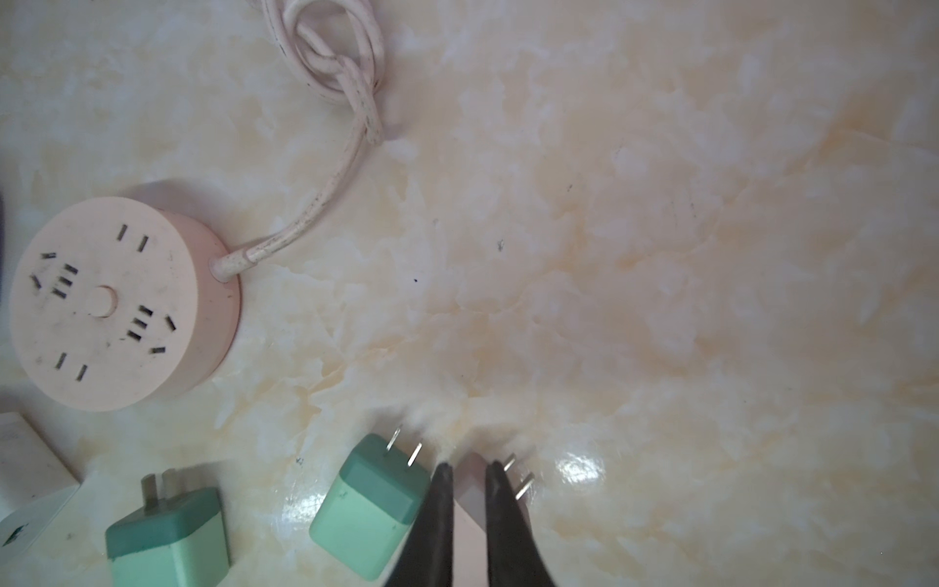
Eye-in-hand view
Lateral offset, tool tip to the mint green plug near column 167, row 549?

left 14.3cm

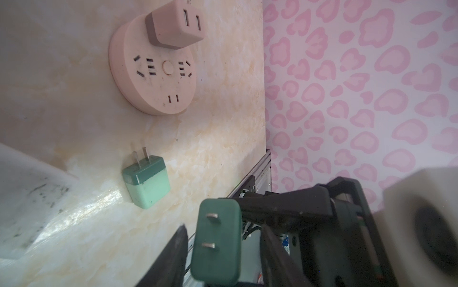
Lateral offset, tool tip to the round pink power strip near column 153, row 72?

left 7.6cm

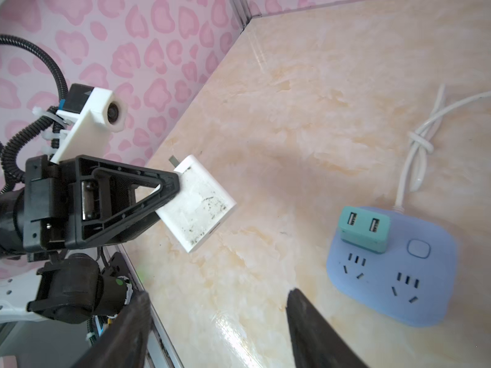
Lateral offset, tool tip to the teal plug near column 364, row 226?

right 14.1cm

